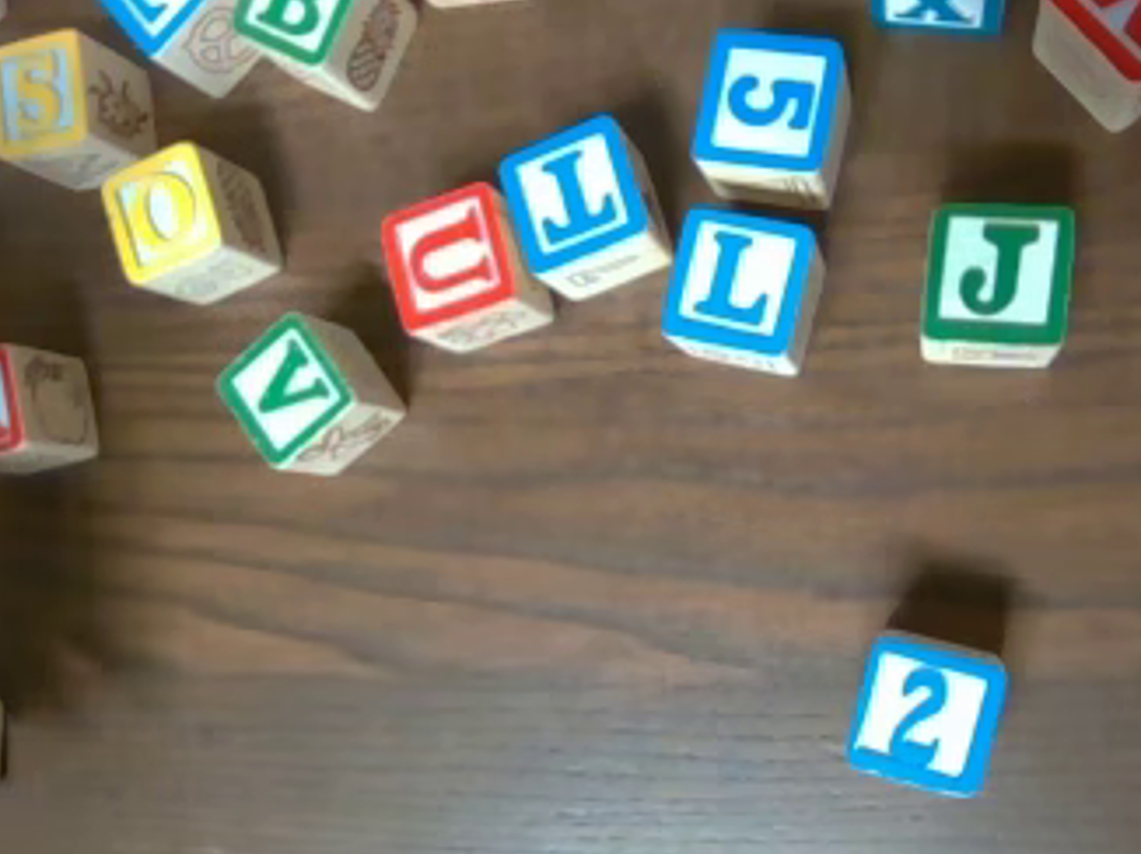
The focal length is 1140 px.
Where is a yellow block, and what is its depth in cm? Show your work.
Location: (159, 201)
Opposite edges: (147, 160), (176, 268)
Size in the image = √((176 - 147)² + (268 - 160)²) = 112 px
True size ≈ 2.9 cm
Distance = focal length × true size / size in the image = 1140 × 2.9 / 112 = 29.5 cm
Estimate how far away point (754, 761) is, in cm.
29.0
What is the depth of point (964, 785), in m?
0.25
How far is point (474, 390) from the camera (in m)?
0.30
